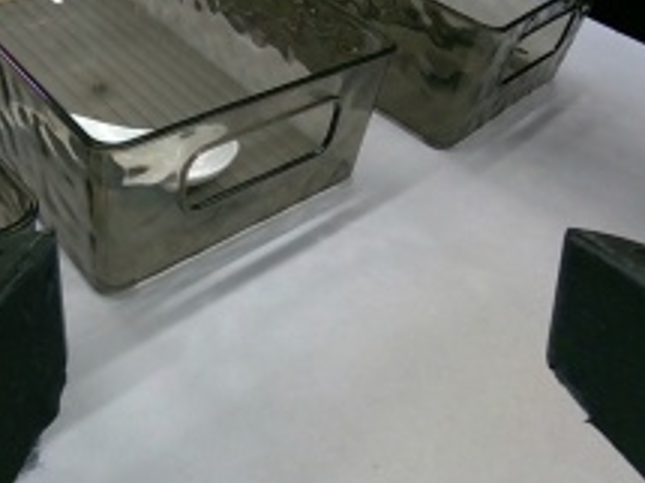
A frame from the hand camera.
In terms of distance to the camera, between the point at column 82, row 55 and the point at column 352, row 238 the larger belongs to the point at column 82, row 55.
